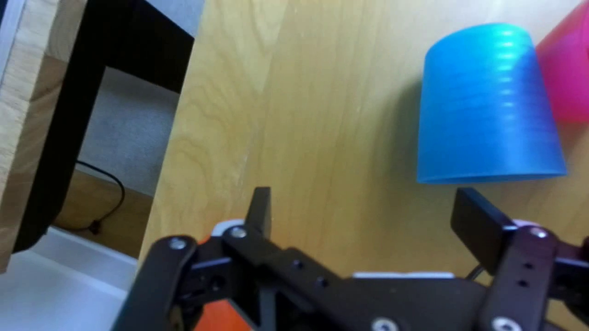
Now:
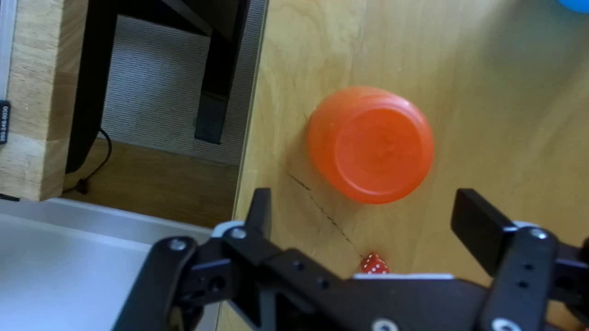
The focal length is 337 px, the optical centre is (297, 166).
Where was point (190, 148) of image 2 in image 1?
hidden
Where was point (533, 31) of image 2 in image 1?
[396, 198]
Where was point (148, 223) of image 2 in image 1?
hidden
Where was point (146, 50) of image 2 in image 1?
[168, 111]
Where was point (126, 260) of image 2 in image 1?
[111, 309]
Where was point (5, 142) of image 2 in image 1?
out of view
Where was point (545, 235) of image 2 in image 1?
on the gripper
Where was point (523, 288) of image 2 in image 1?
on the gripper
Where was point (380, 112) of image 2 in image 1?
hidden
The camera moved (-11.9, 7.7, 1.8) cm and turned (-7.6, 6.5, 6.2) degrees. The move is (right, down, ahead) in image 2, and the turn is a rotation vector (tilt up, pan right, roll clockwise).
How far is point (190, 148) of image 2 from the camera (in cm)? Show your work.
In image 1: hidden, so can't triangulate
Depth ≈ 105.3 cm
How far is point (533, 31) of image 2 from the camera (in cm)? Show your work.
In image 1: (396, 198)
Lens distortion: small
Corrected for the turn = (396, 198) rotated by (7.6, -6.5, -6.2) degrees = (356, 144)
Parallax in x = 356 - 533 = -177 px
Pixels from centre = 356 - 297 = 59 px
Depth = (focal length * move right - pixels from centre * move ahead) / parallax = (337 * (-11.9) - 59 * 1.8) / (-177) = (-4010.3 - 106.2) / (-177) = -4116.5 / (-177) = 23.3 cm
